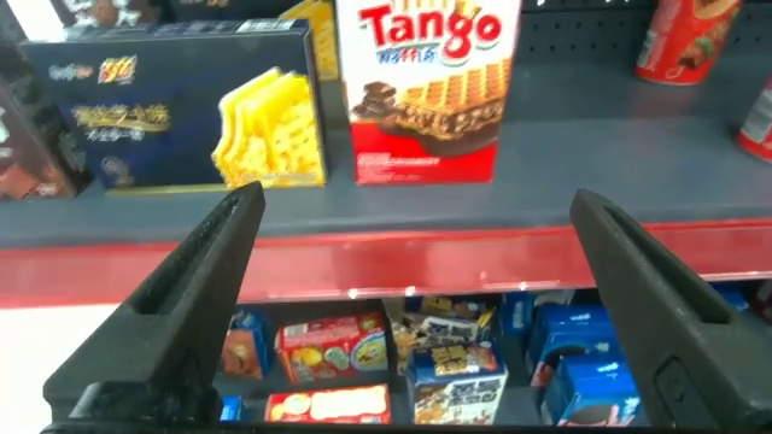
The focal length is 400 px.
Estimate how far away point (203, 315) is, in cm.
8.5
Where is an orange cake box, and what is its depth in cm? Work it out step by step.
Pixel: (331, 347)
Edge pixels: (278, 354), (383, 340)
Apparent size = √((383 - 278)² + (354 - 340)²) = 106 px
True size ≈ 15.6 cm
Distance from the camera = focal length × true size / apparent size = 400 × 15.6 / 106 = 58.9 cm
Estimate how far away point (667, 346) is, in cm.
8.0
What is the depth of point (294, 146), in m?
0.261
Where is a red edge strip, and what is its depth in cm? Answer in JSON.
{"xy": [374, 264], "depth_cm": 26.0}
